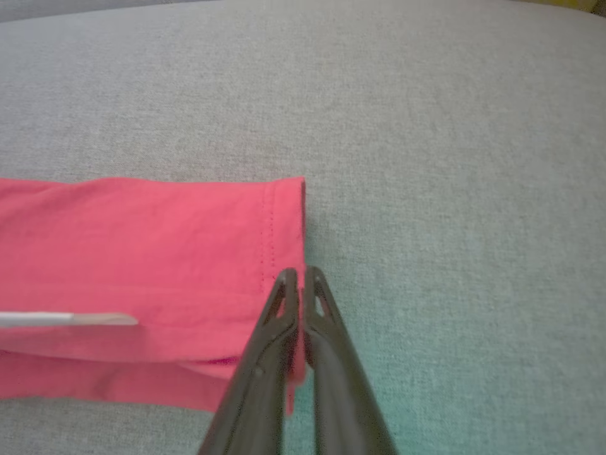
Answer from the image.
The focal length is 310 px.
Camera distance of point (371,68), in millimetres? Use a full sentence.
The camera is separated from point (371,68) by 229 mm.
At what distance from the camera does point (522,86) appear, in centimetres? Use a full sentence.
From the lens, point (522,86) is about 22.1 cm away.
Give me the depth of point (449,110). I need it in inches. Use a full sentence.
Point (449,110) appears at a camera distance of 8.1 in.
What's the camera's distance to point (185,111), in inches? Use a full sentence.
Looking through the camera, point (185,111) is about 8.2 in away.
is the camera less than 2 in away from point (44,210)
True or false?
False
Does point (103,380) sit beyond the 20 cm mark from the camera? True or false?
False
